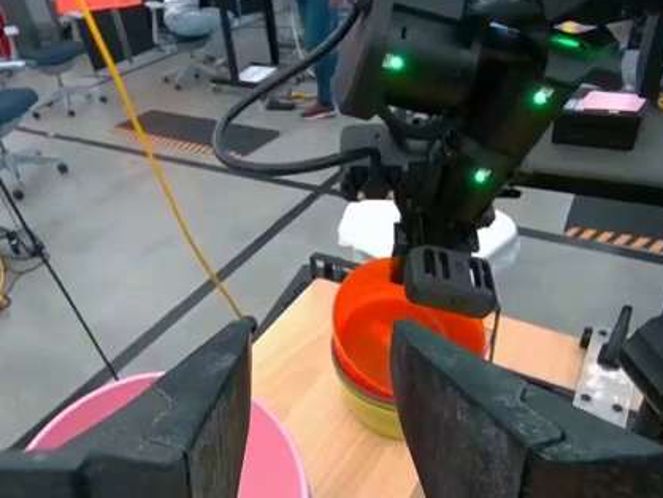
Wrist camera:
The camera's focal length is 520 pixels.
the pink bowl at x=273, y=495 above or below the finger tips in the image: Below.
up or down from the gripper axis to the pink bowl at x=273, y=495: Down.
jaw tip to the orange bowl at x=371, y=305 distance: 31.8 cm.
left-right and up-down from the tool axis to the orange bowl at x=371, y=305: Right by 6.1 cm / down by 12.6 cm.
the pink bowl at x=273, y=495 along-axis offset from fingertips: 12.3 cm.
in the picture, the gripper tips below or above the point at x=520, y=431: Above.
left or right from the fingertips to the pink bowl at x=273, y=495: Left.
